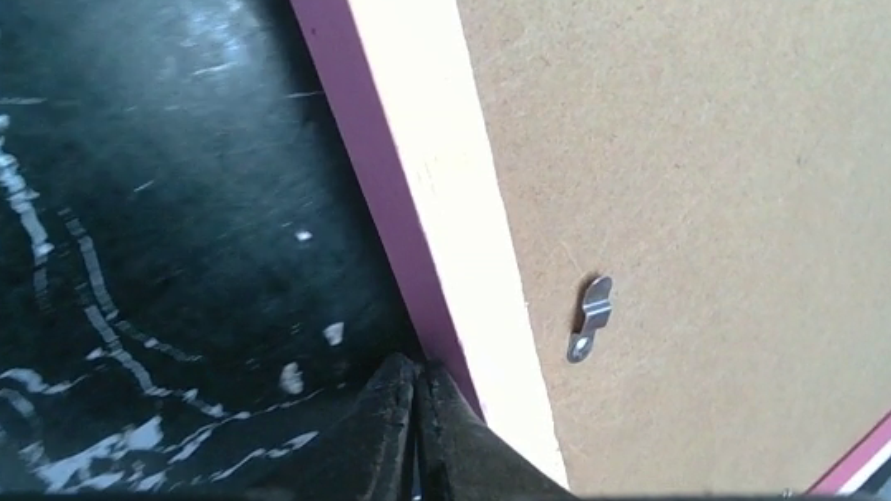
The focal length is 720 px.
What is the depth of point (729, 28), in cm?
15.9
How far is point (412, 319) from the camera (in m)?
0.144
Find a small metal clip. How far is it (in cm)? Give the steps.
Position in the image: (595, 305)
Opposite edges: (580, 362), (604, 277)
Size in pixels = sqrt((604 - 580)**2 + (362 - 277)**2) = 88 px
Physical size ~ 2.3 cm
Depth = focal length * physical size / size in pixels = 720 * 2.3 / 88 = 18.8 cm
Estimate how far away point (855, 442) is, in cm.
34.9
